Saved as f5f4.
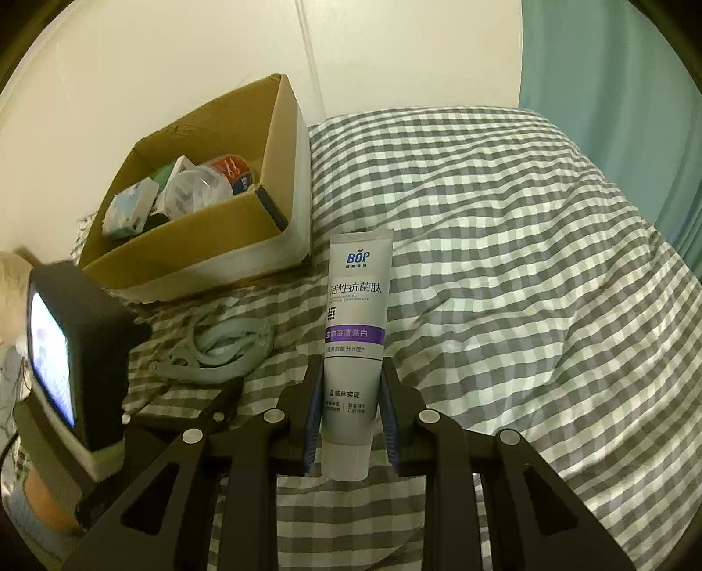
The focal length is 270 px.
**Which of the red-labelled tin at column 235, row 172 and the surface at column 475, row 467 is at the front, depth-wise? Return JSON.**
{"answer": "surface at column 475, row 467"}

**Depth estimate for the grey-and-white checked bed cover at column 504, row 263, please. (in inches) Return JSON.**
{"answer_in": 7.5}

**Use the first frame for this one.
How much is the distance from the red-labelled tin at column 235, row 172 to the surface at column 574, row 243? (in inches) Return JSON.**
{"answer_in": 12.2}

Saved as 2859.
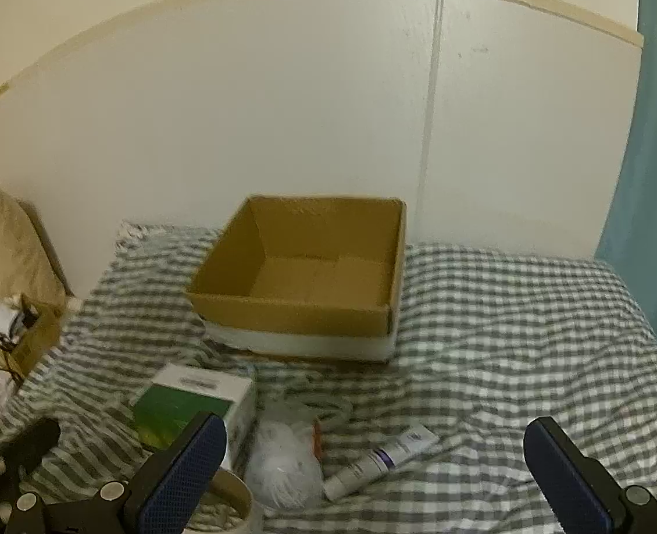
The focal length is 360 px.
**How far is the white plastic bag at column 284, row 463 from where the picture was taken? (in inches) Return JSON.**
{"answer_in": 9.9}

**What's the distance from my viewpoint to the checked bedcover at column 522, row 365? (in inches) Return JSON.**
{"answer_in": 13.8}

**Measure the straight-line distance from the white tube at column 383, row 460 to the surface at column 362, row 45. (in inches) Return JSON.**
{"answer_in": 19.9}

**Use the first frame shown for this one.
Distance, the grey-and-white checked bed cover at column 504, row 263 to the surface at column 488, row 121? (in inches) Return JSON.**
{"answer_in": 8.3}

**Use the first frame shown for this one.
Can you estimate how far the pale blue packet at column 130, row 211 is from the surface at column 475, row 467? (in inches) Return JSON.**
{"answer_in": 11.2}

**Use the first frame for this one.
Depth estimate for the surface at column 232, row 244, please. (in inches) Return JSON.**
{"answer_in": 6.6}

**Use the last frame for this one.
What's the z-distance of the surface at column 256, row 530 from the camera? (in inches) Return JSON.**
{"answer_in": 8.4}

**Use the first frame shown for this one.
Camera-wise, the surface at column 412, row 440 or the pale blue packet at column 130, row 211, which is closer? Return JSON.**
{"answer": "surface at column 412, row 440"}

